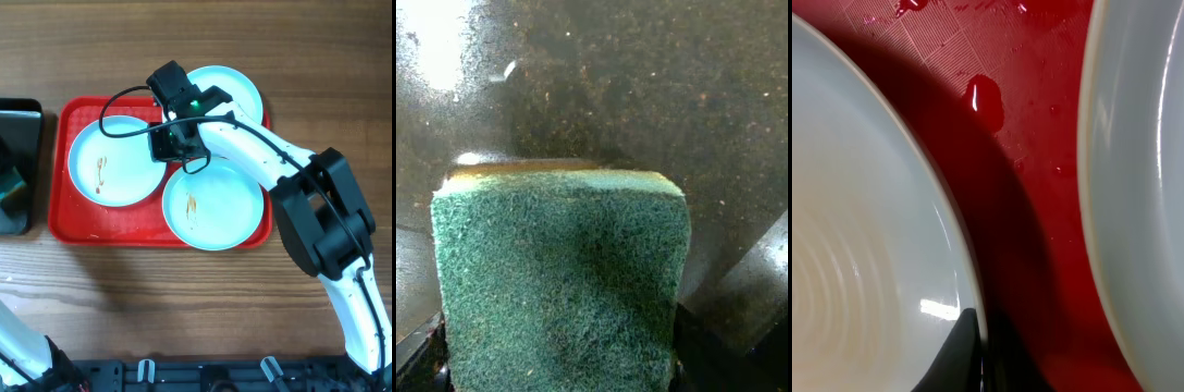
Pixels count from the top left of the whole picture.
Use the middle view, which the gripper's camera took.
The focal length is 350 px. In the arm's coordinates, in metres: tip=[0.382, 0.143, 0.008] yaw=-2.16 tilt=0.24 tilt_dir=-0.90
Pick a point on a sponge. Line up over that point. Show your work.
Sponge: pixel (559, 272)
Where the gripper would land: (562, 321)
Error right in the image: about -0.001 m
Error up in the image: about 0.022 m
Image right, in the arm's axes = (cos(yaw), sin(yaw)) = (cos(-2.16), sin(-2.16)) = (-0.556, -0.831)
Image up, in the arm's axes = (-sin(yaw), cos(yaw)) = (0.831, -0.556)
Move = error right * image right + error up * image up = -0.001 * (-0.556, -0.831) + 0.022 * (0.831, -0.556) = (0.019, -0.011) m
New position = tip + move = (0.382, 0.143) + (0.019, -0.011) = (0.401, 0.132) m
Length of the move = sqrt(0.019^2 + (-0.011)^2) = 0.022 m
Lined up to begin with (within 0.02 m)? 0.022 >= 0.02, so no
